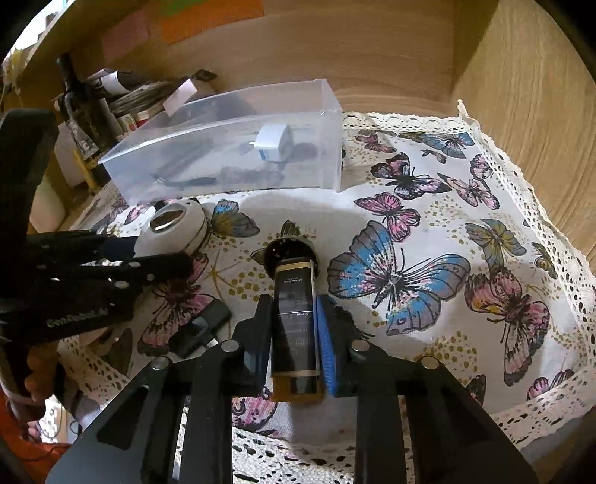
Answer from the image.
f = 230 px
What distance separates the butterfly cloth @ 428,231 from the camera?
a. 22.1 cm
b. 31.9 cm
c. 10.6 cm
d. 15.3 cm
d
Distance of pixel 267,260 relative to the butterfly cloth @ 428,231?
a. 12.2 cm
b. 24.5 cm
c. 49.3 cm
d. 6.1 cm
a
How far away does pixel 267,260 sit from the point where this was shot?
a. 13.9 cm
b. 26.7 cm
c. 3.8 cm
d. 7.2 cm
a
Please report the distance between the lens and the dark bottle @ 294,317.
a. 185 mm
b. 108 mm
b
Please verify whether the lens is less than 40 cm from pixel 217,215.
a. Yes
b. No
a
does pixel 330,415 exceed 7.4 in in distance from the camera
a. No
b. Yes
a
